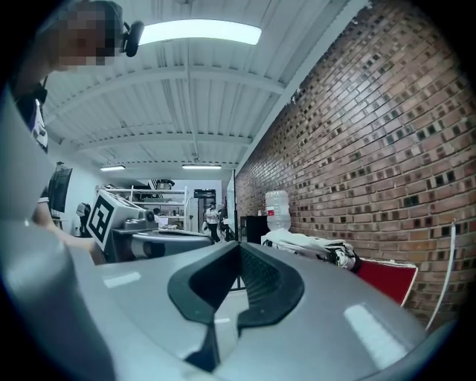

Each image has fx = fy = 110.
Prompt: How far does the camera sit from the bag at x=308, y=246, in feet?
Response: 1.2

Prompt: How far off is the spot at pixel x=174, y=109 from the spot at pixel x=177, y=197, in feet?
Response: 9.5

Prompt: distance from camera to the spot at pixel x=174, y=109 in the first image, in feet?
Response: 5.2

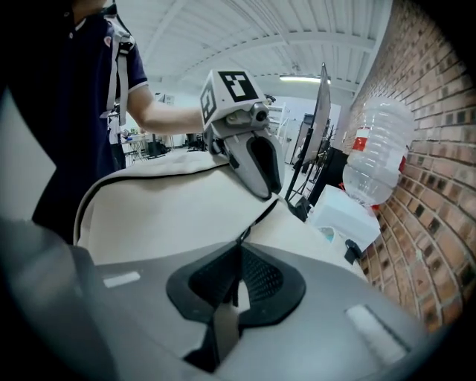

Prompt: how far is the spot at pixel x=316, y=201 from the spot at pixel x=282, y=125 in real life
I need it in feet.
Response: 8.8

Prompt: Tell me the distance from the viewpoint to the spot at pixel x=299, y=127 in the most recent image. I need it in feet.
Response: 11.0

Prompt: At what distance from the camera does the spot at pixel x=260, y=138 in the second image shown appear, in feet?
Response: 0.5

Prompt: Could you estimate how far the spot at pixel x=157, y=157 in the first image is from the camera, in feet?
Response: 10.1

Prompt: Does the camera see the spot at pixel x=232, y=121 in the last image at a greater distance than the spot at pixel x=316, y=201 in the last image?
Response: No.

